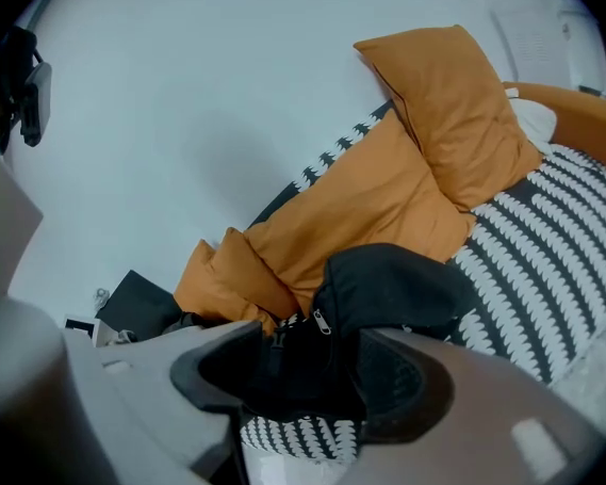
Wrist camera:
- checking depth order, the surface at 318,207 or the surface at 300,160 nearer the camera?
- the surface at 318,207
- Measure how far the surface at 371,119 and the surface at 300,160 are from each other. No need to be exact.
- 25 cm
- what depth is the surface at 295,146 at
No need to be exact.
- 46 cm
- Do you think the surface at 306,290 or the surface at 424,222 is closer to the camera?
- the surface at 424,222
